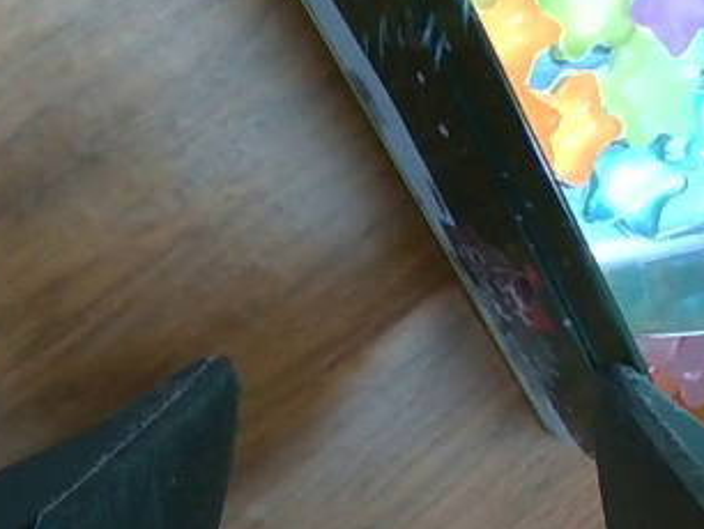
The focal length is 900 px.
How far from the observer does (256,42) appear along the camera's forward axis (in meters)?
0.164

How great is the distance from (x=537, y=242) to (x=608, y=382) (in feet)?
0.078

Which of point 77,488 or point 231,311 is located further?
point 231,311

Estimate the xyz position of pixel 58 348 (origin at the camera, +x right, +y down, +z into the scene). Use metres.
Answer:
(-0.050, 0.014, 0.163)

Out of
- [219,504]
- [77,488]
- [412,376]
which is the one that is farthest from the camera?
[412,376]

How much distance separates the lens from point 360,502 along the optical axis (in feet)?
0.621

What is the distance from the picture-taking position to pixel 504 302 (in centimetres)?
15.6

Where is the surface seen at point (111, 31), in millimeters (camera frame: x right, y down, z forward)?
(-40, -40, 156)

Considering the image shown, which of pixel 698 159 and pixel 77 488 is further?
pixel 698 159

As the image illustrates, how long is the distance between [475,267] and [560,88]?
37 mm

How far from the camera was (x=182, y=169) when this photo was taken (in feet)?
0.538

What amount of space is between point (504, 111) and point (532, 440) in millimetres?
105

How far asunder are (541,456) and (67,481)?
131mm

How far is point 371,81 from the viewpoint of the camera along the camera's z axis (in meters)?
0.148

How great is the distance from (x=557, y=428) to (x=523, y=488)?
0.094 feet

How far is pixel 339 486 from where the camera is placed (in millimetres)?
187

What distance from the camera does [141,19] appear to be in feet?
0.515

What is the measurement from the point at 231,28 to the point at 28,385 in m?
0.071

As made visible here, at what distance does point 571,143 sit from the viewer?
0.542 ft

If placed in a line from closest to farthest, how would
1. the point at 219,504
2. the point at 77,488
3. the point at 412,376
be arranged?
the point at 77,488 → the point at 219,504 → the point at 412,376

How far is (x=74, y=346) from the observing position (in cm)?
16.4

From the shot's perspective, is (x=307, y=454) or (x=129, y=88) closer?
(x=129, y=88)

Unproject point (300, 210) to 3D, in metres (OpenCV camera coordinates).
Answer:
(-0.009, -0.010, 0.173)
